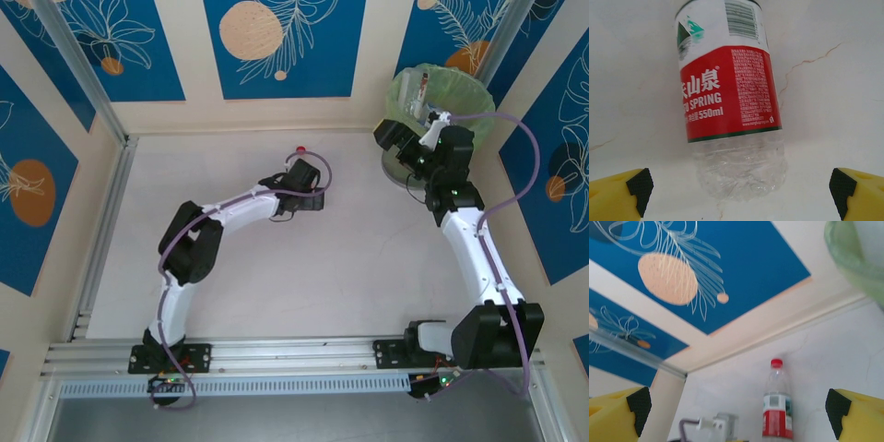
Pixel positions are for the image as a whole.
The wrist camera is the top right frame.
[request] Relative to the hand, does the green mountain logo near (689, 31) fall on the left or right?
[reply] Left.
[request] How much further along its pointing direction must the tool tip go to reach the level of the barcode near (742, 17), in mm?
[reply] 61 mm.
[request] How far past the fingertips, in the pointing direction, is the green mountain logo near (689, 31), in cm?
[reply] 5.7 cm.
